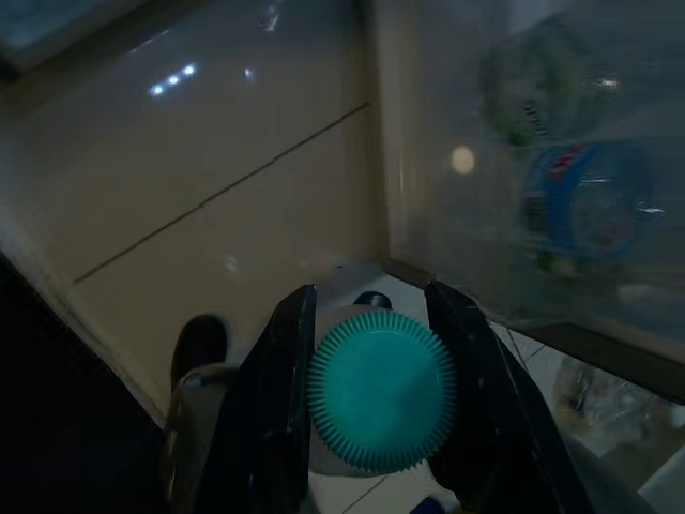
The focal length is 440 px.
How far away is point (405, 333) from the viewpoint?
80 mm

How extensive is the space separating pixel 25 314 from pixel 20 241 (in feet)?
0.326

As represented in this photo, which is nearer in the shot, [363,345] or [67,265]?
[363,345]

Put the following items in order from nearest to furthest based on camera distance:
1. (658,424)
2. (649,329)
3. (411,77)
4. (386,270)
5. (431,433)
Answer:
(431,433) → (649,329) → (411,77) → (386,270) → (658,424)

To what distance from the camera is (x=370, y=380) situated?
79 mm

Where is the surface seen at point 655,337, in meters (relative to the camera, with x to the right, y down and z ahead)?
(0.213, 0.057, 0.295)

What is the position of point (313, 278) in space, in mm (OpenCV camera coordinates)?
(-48, 38, 698)

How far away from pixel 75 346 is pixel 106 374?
5.8cm

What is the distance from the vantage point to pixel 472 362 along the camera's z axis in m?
0.079

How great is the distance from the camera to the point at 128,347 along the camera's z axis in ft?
2.042

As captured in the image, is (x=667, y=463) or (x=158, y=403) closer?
(x=158, y=403)

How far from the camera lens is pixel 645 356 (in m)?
0.305

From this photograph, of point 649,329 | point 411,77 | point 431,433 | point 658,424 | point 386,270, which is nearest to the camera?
point 431,433

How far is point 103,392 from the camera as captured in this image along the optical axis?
2.070 ft

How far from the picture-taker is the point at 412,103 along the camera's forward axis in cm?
58.9

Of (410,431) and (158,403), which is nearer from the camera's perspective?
(410,431)

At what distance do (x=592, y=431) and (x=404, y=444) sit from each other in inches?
39.14

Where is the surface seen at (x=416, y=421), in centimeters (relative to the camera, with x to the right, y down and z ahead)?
(1.3, 3.0, 7.7)

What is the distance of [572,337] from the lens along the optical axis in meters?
0.348

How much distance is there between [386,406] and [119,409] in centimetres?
68.6

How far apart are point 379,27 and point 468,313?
58.8 cm

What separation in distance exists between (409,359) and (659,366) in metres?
0.303

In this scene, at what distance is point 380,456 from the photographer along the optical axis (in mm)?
76
